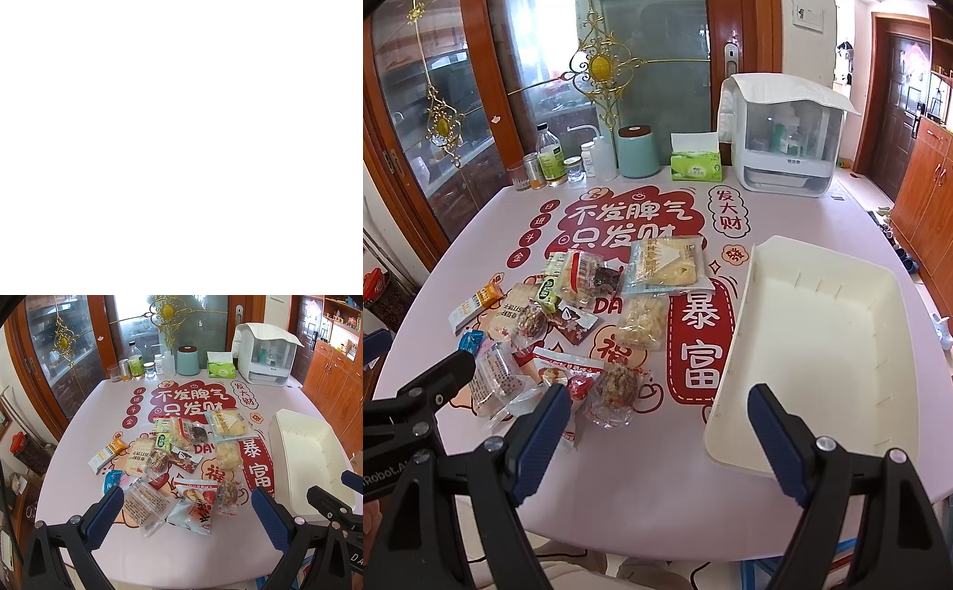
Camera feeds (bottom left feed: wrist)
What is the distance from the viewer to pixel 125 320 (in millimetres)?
536

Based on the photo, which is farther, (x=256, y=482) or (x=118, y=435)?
(x=118, y=435)

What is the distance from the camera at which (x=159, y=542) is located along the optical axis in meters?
0.26

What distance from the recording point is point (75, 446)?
1.439 feet

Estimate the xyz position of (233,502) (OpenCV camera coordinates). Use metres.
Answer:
(0.110, 0.129, 0.293)

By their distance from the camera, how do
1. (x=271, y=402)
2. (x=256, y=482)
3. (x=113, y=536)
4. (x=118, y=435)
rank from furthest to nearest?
(x=271, y=402), (x=118, y=435), (x=256, y=482), (x=113, y=536)

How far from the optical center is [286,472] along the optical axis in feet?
0.83

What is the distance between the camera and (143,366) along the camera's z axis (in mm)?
671

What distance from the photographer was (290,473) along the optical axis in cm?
33.0

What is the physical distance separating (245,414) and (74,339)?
990 millimetres

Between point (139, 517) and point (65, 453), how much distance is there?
386 mm

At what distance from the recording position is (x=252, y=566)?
0.21 m

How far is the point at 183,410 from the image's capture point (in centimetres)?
51.3

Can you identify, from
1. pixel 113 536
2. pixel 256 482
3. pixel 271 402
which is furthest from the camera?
pixel 271 402

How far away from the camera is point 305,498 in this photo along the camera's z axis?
27.7 centimetres

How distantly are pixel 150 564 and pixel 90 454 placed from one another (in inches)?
13.88

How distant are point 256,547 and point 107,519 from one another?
30.6 centimetres

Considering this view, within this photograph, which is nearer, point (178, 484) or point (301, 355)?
point (178, 484)

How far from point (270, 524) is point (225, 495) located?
0.23 meters

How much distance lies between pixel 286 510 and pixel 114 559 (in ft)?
1.09

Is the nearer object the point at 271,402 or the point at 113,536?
the point at 113,536

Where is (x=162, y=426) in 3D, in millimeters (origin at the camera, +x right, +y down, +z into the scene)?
(-56, -49, 447)

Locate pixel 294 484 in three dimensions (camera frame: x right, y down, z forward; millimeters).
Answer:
(297, 110, 308)
